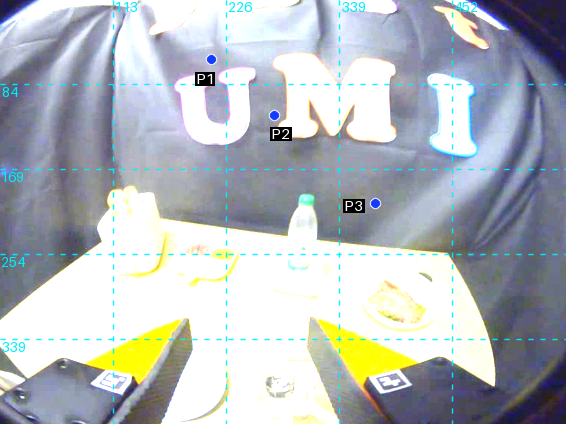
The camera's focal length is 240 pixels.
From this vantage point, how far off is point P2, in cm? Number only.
66.2

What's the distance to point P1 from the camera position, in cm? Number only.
62.0

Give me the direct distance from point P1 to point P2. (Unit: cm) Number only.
32.3

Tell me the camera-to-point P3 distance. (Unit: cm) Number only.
69.5

